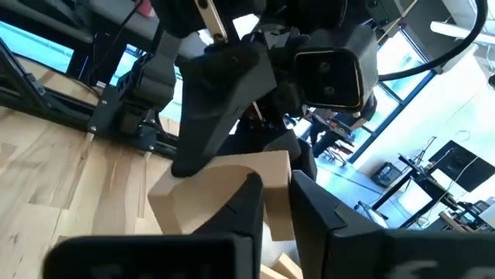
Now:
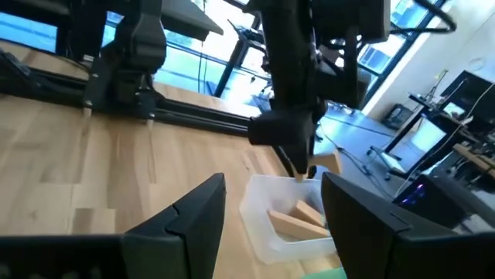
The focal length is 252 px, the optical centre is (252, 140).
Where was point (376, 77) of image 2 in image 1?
[368, 134]
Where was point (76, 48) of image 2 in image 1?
[92, 74]
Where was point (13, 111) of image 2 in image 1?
[19, 127]
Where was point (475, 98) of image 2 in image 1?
[460, 168]
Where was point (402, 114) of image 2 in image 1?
[391, 173]
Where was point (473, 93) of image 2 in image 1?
[459, 163]
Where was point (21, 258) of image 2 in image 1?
on the gripper
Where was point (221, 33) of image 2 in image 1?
hidden
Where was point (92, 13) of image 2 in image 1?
[113, 44]
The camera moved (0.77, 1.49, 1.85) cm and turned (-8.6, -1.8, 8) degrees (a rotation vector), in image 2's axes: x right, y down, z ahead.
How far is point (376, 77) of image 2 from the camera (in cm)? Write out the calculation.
Same point in image 1: (368, 134)
Lens distortion: small
With the camera's turn undone = (368, 134) rotated by (8.6, 1.8, -8) degrees = (375, 78)
Parallax in x = 375 - 376 = -1 px, too small to triangulate
Estimated depth ≈ 457.3 cm
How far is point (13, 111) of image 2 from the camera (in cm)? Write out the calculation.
Same point in image 1: (19, 127)
Lens distortion: small
With the camera's turn undone = (19, 127) rotated by (8.6, 1.8, -8) degrees = (29, 121)
Parallax in x = 29 - 13 = 16 px
Pixels from centre = 29 - 252 = -223 px
Depth = (focal length * move right - pixels from centre * move ahead) / parallax = (252 * 0.77 - (-223) * 1.85) / 16 = (194.04 - (-412.55)) / 16 = 606.59 / 16 = 37.9 cm
